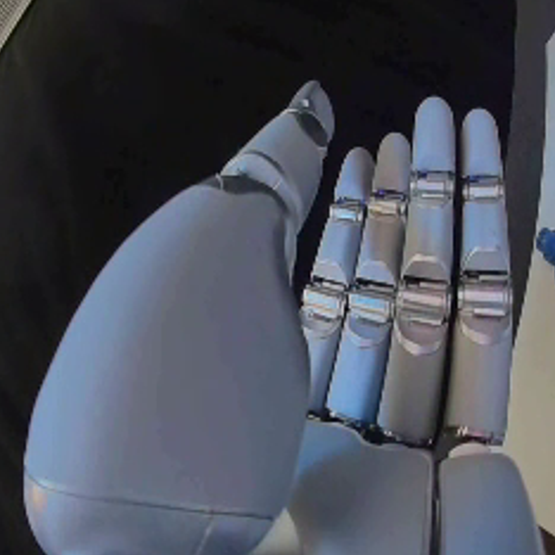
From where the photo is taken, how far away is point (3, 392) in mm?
615

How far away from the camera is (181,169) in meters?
0.650

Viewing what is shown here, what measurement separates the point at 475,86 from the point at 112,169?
85.7 cm

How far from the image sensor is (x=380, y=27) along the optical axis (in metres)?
0.649

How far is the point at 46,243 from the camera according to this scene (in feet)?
2.190

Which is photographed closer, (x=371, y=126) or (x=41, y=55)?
(x=371, y=126)

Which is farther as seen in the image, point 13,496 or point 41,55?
point 41,55

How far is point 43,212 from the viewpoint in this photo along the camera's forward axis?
68.3 centimetres

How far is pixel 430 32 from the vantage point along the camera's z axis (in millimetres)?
632

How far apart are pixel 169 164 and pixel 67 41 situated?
0.621 metres

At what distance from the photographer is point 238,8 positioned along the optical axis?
0.708 meters

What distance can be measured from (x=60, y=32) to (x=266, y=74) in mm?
790

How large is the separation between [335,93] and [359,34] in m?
0.156

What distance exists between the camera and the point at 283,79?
25.84 inches

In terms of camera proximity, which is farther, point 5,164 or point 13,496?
point 5,164

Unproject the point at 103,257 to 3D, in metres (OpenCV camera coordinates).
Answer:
(-0.380, -0.029, 0.641)

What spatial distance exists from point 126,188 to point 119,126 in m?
0.146

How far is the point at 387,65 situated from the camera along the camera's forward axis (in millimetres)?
633

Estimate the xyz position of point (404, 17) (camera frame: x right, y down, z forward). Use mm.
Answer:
(319, -498, 646)

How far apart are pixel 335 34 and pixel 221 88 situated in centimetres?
29.0

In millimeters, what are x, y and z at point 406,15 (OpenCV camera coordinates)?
(327, -505, 647)
